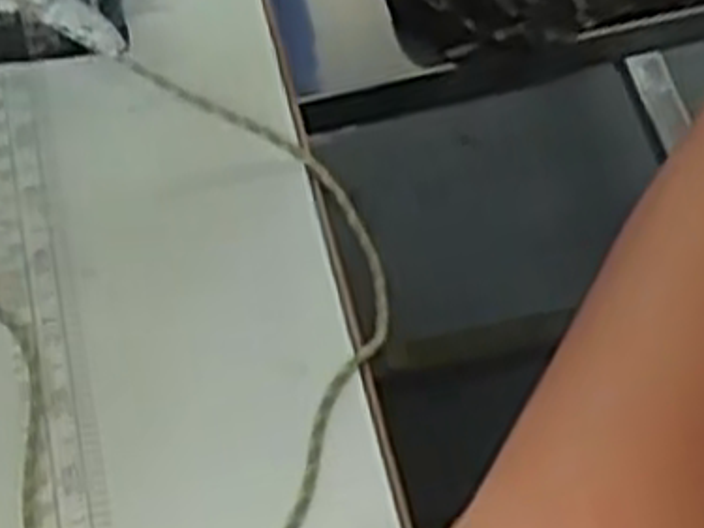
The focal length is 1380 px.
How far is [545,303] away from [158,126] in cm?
95.0

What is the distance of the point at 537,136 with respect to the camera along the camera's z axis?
127.0 cm

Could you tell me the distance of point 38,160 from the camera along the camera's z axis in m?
0.453

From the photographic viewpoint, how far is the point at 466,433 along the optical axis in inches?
40.01

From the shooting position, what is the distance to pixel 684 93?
1.150 metres

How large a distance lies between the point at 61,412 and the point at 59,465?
1.7 cm

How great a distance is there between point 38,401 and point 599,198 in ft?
3.298

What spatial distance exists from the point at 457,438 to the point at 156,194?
61.1cm

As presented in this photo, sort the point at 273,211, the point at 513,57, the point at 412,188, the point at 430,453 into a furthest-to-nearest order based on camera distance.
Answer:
the point at 412,188, the point at 430,453, the point at 513,57, the point at 273,211

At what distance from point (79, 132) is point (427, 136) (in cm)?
76.3

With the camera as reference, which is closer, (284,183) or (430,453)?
(284,183)

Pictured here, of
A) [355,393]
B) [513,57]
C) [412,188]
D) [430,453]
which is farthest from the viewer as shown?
[412,188]

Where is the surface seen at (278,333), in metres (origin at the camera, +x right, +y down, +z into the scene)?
(-0.022, 0.021, 0.419)

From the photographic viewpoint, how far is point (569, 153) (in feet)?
4.272

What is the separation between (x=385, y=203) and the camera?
1.215 meters

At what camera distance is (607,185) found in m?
1.335

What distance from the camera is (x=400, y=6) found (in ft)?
2.583

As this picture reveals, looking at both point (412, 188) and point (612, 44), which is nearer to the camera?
point (612, 44)

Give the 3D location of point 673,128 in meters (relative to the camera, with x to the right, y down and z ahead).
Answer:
(0.266, -0.112, 1.163)

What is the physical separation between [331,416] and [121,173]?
11.6 cm

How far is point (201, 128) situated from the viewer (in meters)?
0.437

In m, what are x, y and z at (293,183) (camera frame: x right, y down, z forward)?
(-0.018, -0.025, 0.431)

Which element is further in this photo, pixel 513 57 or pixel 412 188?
pixel 412 188
